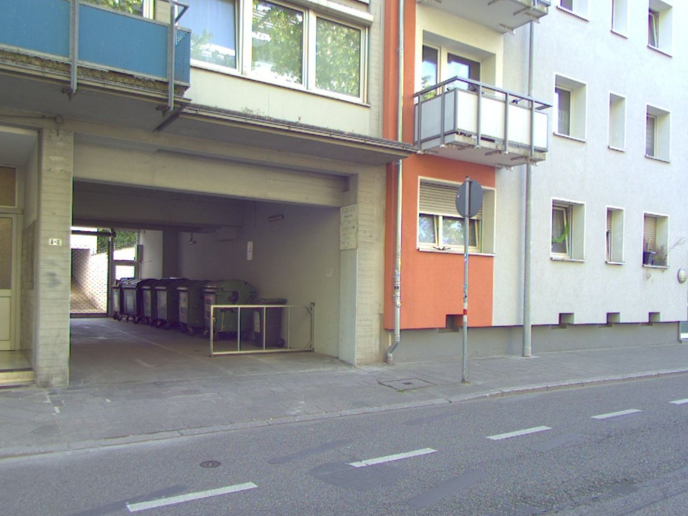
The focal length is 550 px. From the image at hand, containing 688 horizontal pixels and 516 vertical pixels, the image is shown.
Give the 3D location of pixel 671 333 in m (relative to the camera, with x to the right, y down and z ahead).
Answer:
(9.25, 2.10, 16.57)

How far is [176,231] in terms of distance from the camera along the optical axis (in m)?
18.8

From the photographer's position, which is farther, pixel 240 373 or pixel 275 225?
pixel 275 225

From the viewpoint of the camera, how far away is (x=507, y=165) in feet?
39.2

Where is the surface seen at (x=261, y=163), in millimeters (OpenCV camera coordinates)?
(-1453, -1600, 9709)

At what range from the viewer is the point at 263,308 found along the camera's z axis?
1211 cm

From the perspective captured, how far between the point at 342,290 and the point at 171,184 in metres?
3.61

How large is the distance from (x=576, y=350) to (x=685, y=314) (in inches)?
294

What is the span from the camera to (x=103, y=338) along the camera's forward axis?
12.0 metres

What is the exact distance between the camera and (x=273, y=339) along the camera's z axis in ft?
40.0

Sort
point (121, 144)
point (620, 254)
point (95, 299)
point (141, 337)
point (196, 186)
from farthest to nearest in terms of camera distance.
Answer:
point (95, 299), point (620, 254), point (141, 337), point (196, 186), point (121, 144)

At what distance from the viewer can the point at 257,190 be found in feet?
31.5

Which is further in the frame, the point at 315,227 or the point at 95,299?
the point at 95,299

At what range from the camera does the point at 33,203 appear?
722 centimetres

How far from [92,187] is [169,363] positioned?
5.60m

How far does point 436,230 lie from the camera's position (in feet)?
37.9

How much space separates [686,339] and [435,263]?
31.8 feet

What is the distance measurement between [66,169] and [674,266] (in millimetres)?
15707

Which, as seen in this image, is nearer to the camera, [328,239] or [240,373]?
[240,373]

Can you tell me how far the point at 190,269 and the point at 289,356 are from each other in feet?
28.3

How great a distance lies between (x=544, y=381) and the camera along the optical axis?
925 cm

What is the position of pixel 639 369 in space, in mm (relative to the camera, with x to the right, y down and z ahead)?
(5537, 2030, 10910)

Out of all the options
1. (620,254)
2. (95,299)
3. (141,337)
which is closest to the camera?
(141,337)
